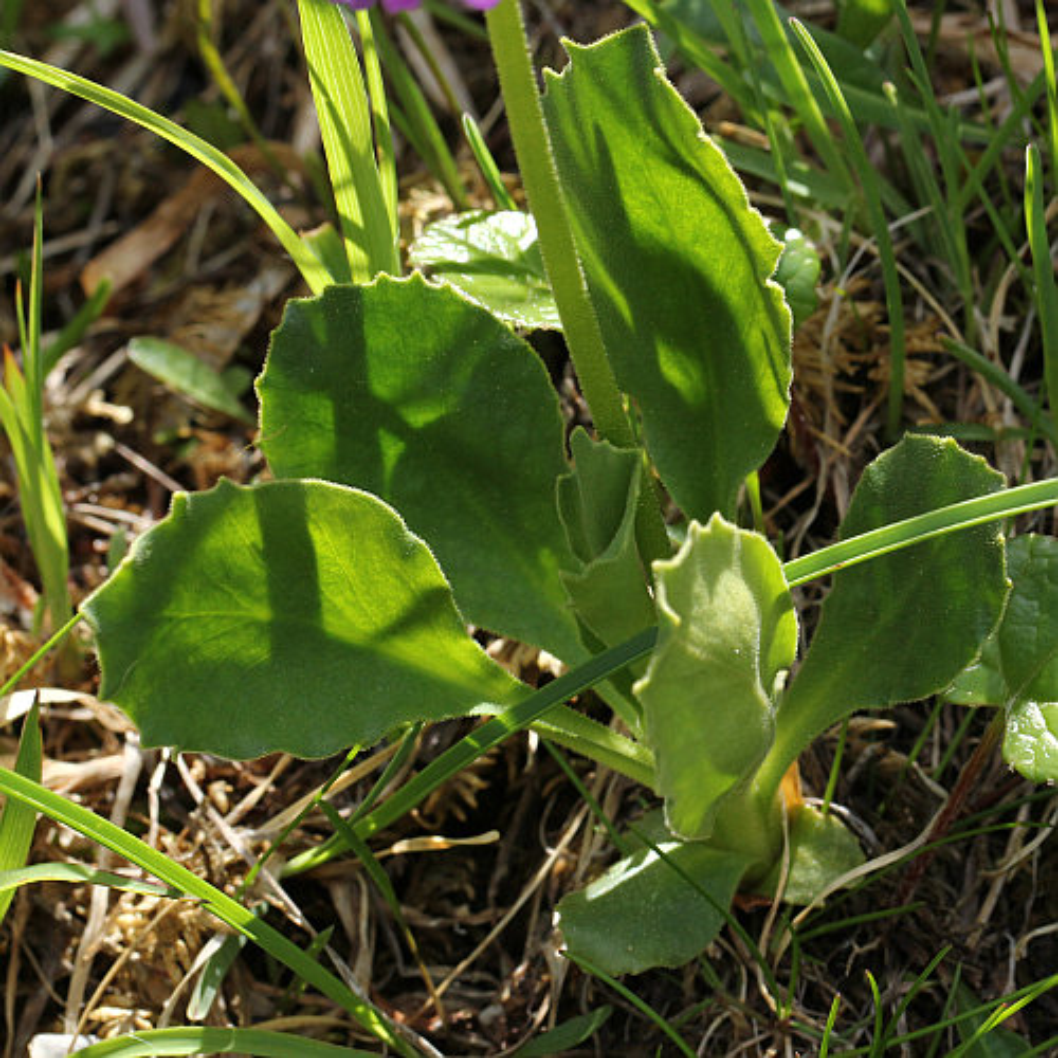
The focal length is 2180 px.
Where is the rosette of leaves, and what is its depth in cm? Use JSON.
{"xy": [555, 530], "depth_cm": 26.7}
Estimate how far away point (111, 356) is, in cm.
37.0
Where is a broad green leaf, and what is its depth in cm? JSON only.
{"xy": [671, 267], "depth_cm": 25.4}
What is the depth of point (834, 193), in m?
0.308
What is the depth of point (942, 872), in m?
0.268
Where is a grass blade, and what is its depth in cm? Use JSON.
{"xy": [874, 223], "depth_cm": 28.1}
